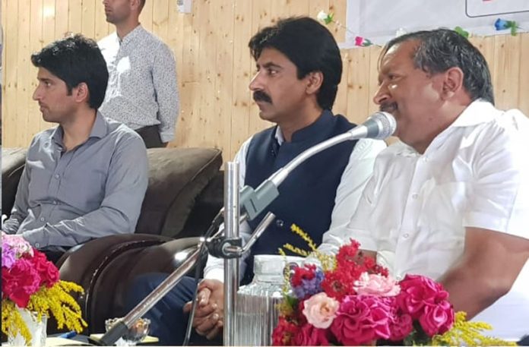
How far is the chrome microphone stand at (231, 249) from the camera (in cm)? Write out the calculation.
Opposite edges: (233, 162), (231, 346)
True size ~ 23.4 cm
Size in the image = sqrt((233 - 231)**2 + (346 - 162)**2) = 184 px
Focal length ~ 1370 px
Distance from the camera = focal length * true size / size in the image = 1370 * 23.4 / 184 = 174.2 cm
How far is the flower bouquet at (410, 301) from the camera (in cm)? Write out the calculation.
Opposite edges: (271, 341), (516, 344)
True size ~ 30.0 cm
Size in the image = sqrt((516 - 271)**2 + (344 - 341)**2) = 245 px
Distance from the camera = focal length * true size / size in the image = 1370 * 30.0 / 245 = 167.8 cm
